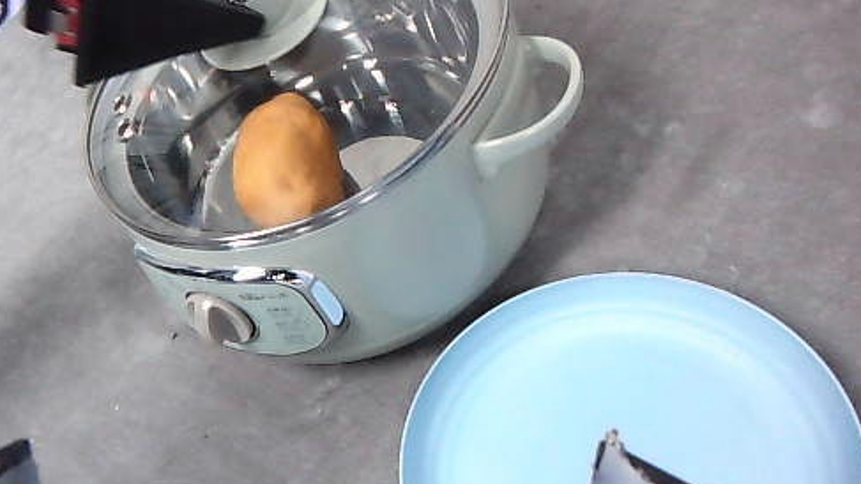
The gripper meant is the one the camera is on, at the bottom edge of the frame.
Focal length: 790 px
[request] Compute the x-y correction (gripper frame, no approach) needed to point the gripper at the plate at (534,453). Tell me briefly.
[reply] Go 11.0cm to the right and 14.1cm down.
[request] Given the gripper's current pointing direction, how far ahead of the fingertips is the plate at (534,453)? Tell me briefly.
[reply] Estimated 23.3cm.
